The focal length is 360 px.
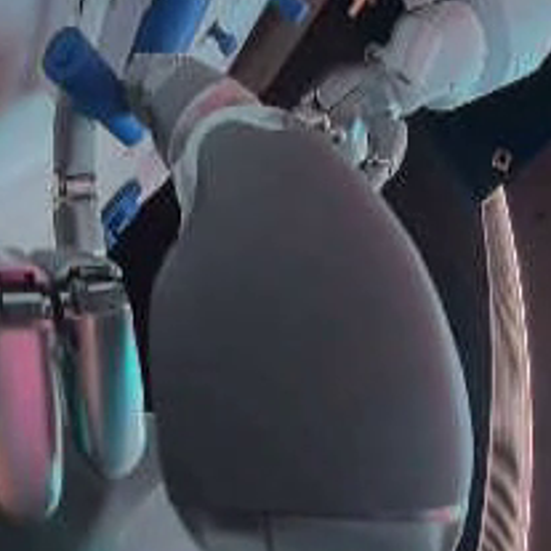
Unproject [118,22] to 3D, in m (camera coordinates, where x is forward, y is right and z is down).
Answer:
(0.117, -0.058, -0.082)

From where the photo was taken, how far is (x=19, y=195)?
0.161 meters

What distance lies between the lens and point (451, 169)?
2.357 m

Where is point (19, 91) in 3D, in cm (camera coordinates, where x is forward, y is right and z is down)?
(10.8, -9.9, -5.9)

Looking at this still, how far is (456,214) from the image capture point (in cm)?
224.0

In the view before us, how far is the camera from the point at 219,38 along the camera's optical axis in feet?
0.737

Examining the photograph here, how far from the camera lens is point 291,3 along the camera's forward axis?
0.721ft

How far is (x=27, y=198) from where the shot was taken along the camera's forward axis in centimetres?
17.2

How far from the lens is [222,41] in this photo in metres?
0.225

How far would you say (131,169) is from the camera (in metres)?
0.308

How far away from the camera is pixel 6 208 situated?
0.511 feet
